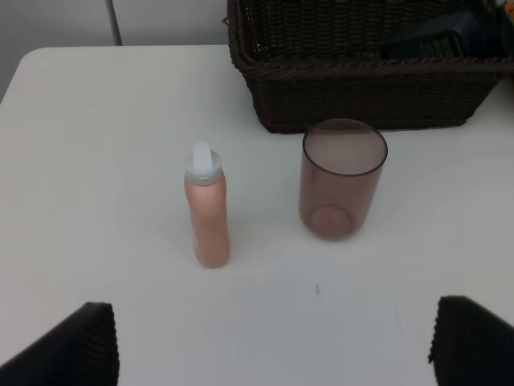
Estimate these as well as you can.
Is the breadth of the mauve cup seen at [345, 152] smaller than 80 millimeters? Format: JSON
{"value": true}

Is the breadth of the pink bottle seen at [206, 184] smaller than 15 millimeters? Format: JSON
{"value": false}

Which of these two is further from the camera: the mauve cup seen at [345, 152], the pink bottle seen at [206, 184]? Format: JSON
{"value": "mauve cup"}

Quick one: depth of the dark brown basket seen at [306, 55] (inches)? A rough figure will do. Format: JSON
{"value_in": 25}

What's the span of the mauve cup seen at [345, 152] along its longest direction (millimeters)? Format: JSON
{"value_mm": 107}

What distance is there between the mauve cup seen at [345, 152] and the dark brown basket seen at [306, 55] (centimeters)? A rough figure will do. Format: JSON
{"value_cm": 25}

